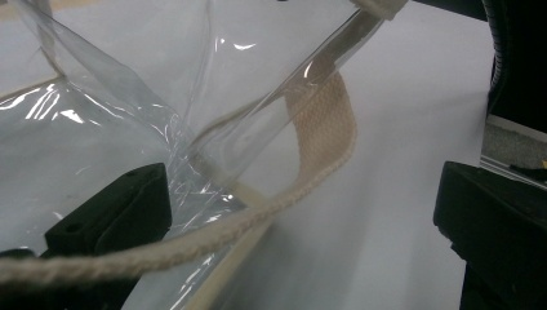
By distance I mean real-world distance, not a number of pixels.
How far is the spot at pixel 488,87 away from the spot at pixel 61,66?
The distance is about 45.0 centimetres.
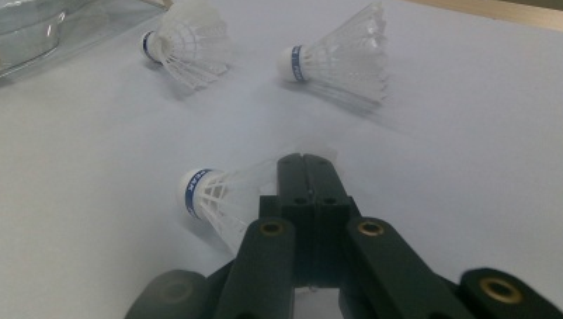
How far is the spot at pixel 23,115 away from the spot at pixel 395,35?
The distance is about 31.7 centimetres.
